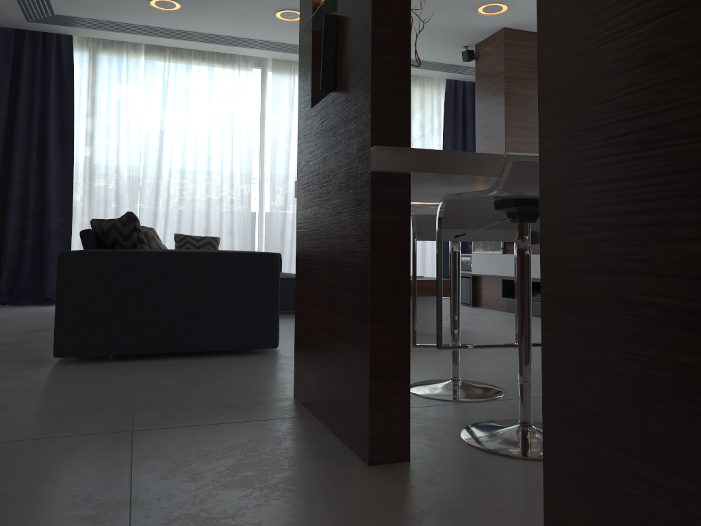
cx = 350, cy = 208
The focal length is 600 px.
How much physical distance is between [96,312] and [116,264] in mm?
228

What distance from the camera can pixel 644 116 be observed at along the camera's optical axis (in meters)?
0.68

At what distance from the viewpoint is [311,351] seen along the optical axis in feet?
6.26

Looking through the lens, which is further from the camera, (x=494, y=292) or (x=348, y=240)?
(x=494, y=292)

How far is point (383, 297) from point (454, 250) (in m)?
0.85

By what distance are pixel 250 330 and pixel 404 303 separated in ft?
5.31

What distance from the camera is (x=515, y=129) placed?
5437mm

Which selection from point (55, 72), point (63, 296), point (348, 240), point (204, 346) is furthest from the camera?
point (55, 72)

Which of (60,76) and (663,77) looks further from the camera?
(60,76)

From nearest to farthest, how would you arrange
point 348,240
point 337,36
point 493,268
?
1. point 348,240
2. point 337,36
3. point 493,268

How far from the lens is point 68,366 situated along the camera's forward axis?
262 cm

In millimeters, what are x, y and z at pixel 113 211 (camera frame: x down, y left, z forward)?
(22, 2308, 5901)

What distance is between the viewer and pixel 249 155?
6364mm

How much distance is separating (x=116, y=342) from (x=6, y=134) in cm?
380

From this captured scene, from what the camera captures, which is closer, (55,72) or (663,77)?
(663,77)

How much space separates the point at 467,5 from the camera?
16.4 ft

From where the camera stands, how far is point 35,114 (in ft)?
18.5

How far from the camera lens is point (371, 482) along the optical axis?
1.33 meters

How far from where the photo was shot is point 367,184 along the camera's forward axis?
1488mm

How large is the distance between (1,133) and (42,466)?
196 inches

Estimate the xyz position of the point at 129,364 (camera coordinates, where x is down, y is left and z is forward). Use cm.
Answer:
(69, 98, 268)

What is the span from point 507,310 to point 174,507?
4441mm

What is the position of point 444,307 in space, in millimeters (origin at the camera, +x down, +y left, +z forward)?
(929, -891, 5724)
